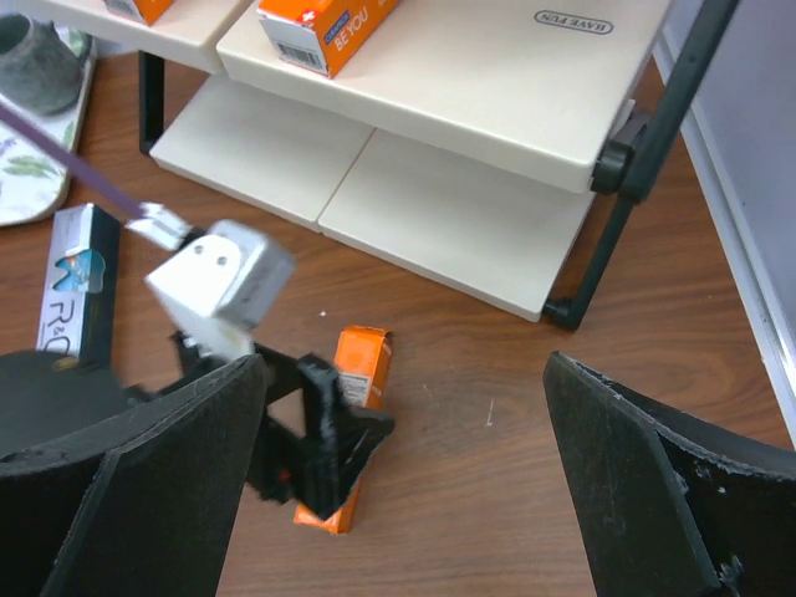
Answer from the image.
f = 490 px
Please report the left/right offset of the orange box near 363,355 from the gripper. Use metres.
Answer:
left 0.036 m
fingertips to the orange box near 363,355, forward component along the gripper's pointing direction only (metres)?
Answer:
about 0.152 m
